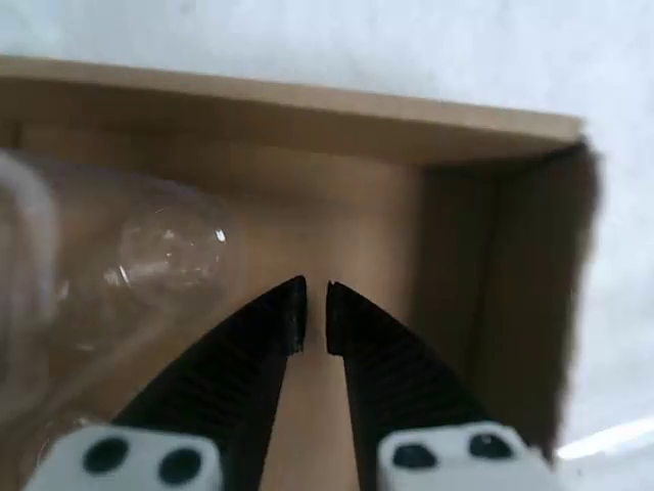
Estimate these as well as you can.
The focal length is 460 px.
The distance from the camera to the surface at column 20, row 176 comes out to 16.9 cm.
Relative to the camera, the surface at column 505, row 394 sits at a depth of 13.1 cm.
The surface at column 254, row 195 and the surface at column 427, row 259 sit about 6.3 cm from each other.
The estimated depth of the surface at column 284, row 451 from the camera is 16.3 cm.
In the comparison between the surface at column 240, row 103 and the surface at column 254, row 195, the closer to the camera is the surface at column 240, row 103.
